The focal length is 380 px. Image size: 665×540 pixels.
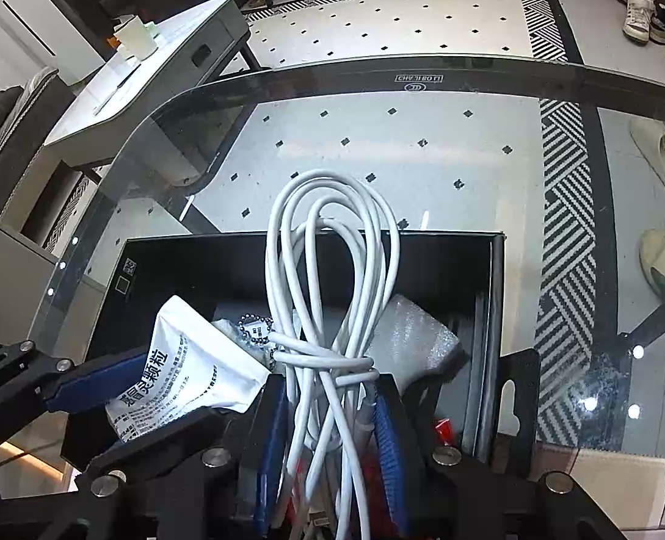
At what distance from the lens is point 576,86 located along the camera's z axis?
23.9 cm

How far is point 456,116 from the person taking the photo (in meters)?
0.44

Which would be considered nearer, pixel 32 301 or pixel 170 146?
pixel 170 146

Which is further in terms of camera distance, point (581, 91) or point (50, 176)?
point (50, 176)

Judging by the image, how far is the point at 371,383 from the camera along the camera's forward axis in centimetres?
11.1

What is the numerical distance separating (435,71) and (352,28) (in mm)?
1174

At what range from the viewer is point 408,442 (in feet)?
0.27

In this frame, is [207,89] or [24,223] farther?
[24,223]

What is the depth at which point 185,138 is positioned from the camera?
43.0 cm

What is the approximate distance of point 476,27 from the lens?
0.99 m

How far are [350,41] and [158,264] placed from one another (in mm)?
1267

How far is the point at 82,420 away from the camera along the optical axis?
0.454 feet

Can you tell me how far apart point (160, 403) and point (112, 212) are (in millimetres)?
330

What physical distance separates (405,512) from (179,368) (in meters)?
0.11

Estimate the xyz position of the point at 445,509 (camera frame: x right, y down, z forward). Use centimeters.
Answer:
(2.4, 4.9, 6.4)

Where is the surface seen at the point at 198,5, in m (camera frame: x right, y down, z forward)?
(-0.438, -0.891, 0.961)

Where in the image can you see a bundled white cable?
(333,355)

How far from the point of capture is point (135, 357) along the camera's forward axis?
0.456ft
